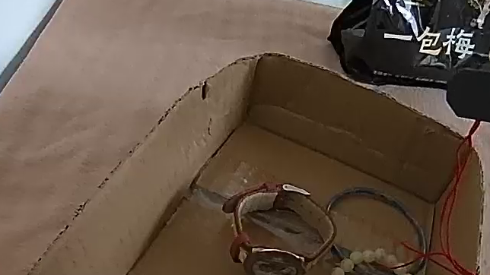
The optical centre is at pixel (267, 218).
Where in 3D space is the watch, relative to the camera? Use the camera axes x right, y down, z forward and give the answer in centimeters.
(-0.2, 3.9, 24.5)
